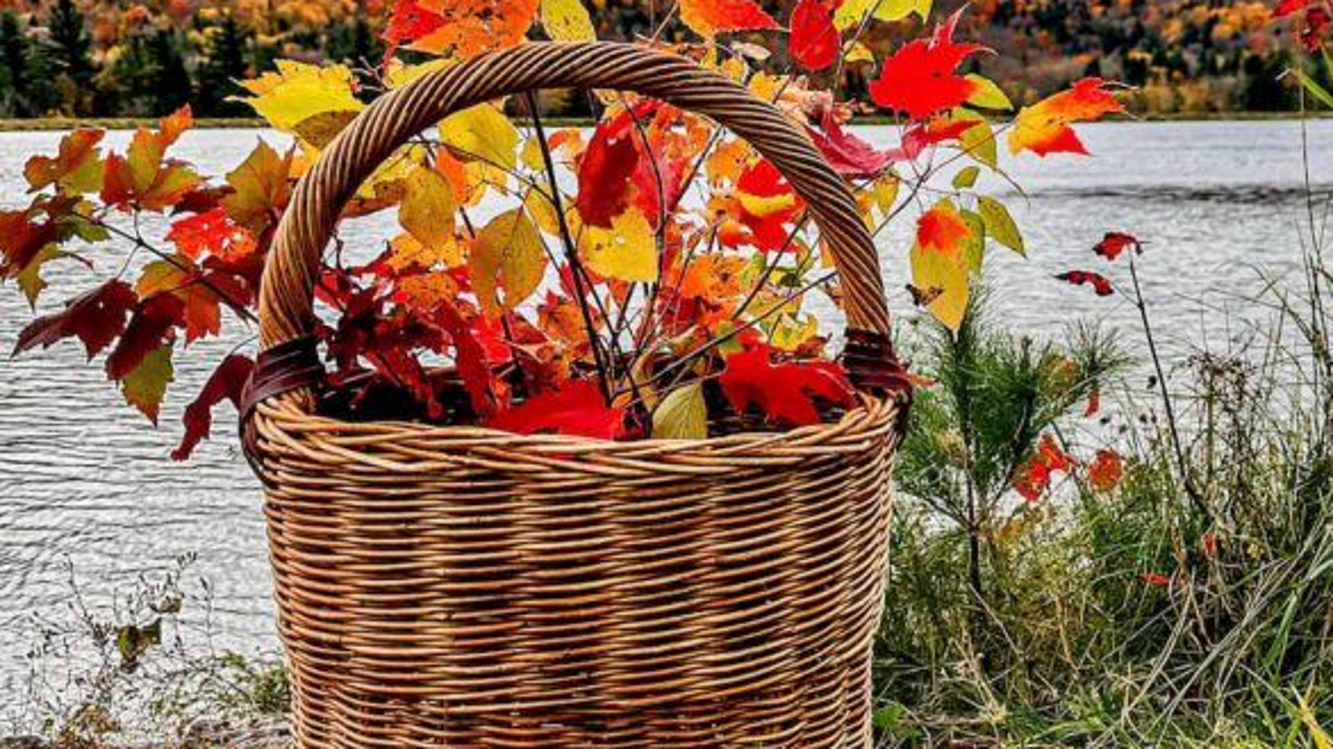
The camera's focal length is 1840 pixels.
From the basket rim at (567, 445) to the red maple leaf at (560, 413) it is 9.9 centimeters.
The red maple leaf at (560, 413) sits 119.1 centimeters from the camera.
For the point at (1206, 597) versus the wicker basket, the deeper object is the point at (1206, 597).
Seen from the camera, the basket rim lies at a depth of 109.6 centimeters.
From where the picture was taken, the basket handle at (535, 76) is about 109.4 centimeters away.
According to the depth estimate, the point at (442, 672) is 114.2 centimeters from the camera.
